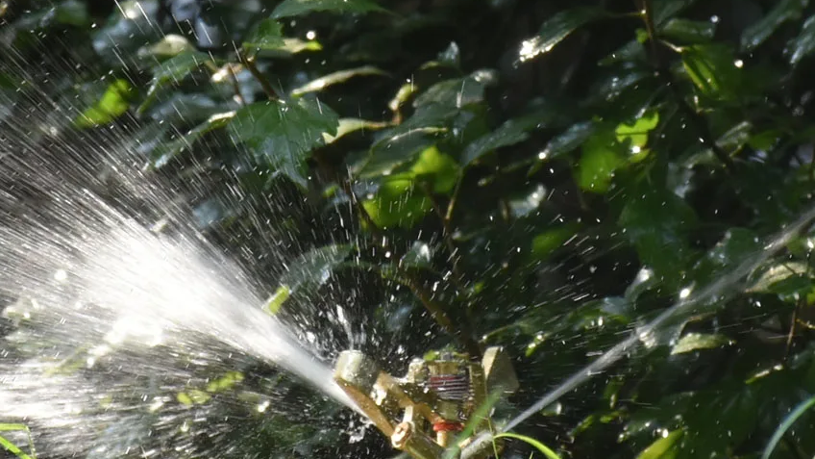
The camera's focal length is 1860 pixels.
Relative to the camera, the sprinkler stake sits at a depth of 4.2 ft.
